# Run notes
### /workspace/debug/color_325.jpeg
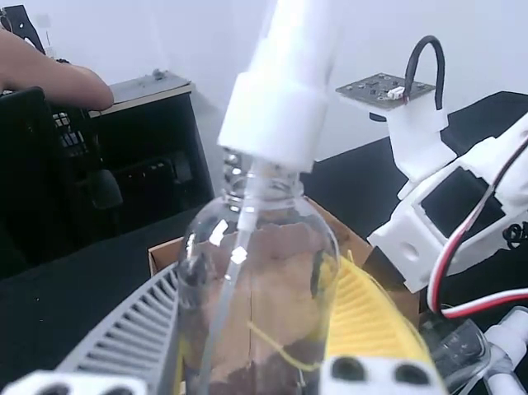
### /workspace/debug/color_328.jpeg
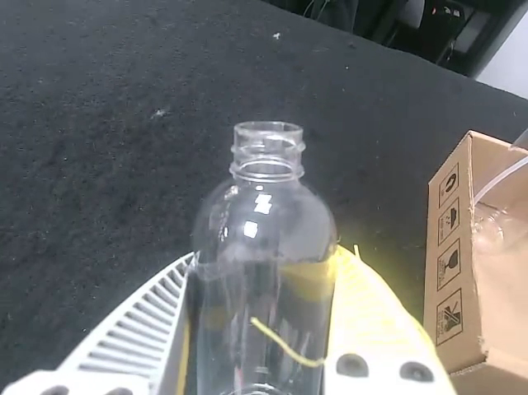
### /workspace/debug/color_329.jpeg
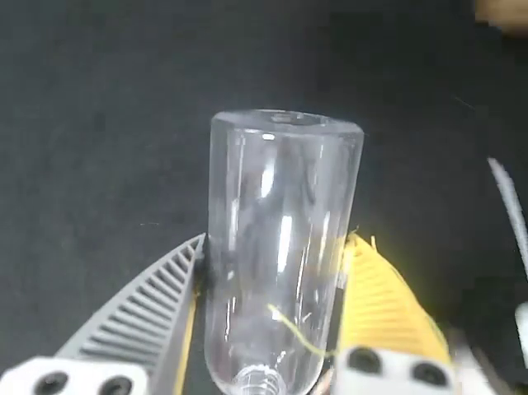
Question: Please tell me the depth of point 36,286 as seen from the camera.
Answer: 23.1 centimetres

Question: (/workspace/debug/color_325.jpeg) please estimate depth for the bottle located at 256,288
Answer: 9.1 centimetres

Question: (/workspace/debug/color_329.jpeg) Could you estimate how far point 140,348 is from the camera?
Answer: 8.6 centimetres

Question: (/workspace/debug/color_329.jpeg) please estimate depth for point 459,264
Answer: 21.0 centimetres

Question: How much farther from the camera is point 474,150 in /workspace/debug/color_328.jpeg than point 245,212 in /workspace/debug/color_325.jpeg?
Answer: 15.4 centimetres

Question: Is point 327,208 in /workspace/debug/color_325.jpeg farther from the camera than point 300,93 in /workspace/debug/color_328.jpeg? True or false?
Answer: true

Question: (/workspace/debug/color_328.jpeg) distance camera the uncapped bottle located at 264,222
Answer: 10.4 centimetres

